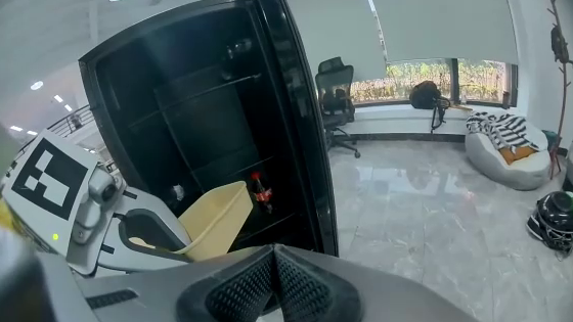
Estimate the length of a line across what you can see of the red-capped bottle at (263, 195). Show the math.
Actual size: about 14.7 cm
Opposite edges: (252, 172), (272, 211)
Apparent size = sqrt((272 - 252)^2 + (211 - 172)^2) = 44 px
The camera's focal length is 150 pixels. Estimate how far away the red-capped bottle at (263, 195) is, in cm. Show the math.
Depth = focal length * actual size / apparent size = 150 * 14.7 / 44 = 50.1 cm
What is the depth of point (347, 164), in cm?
146.8
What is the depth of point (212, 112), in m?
0.491
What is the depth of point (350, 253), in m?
0.731
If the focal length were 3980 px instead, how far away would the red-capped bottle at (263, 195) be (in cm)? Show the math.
Depth = focal length * actual size / apparent size = 3980 * 14.7 / 44 = 1329.7 cm
